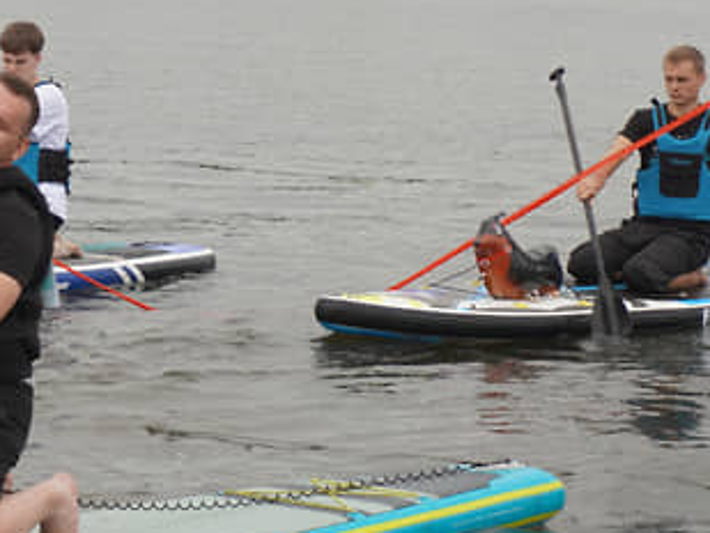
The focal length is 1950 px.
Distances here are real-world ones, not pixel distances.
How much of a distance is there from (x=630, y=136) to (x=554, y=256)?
83 cm

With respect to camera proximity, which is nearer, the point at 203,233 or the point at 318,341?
the point at 318,341

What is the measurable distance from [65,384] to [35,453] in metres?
1.42

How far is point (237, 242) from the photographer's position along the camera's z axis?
15.4 meters

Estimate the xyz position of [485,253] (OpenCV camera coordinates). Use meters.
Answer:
(0.76, -0.07, 11.64)

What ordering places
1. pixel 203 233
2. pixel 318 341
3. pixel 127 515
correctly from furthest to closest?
1. pixel 203 233
2. pixel 318 341
3. pixel 127 515

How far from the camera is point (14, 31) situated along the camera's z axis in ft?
34.1

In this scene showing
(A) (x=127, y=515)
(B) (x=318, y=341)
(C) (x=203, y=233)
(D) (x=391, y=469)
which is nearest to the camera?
(A) (x=127, y=515)

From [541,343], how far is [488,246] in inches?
25.5

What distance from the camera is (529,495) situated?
7.66 m

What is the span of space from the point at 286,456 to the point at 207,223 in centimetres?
738

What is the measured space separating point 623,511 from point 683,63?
391 cm

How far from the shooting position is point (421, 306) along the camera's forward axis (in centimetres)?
1141

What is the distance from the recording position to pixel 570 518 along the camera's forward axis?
8054mm

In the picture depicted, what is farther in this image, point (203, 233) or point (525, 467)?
point (203, 233)

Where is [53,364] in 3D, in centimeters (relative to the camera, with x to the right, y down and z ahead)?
(-165, 53, 1067)

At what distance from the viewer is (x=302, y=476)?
861 centimetres

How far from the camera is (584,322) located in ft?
37.6

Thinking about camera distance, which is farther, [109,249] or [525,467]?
[109,249]

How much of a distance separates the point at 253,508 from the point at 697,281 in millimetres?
5469

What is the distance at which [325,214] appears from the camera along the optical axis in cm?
1695

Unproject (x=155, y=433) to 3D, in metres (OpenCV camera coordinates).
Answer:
(-0.96, 0.80, 9.33)

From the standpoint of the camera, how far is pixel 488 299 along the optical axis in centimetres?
1162
